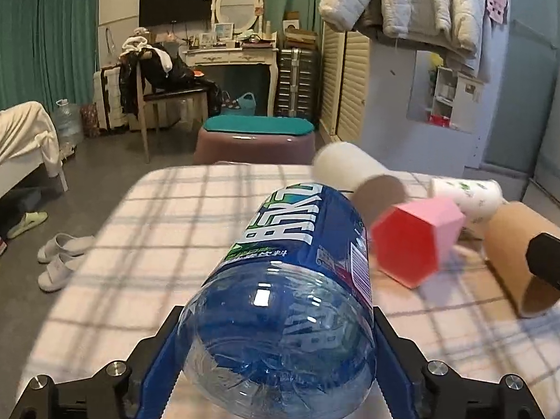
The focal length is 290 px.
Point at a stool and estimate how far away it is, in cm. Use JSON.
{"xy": [280, 140], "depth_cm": 69.8}
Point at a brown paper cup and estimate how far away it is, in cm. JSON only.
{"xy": [510, 231], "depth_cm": 20.2}
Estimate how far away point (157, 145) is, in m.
2.000
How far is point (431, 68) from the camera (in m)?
2.447
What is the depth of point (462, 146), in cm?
116.8
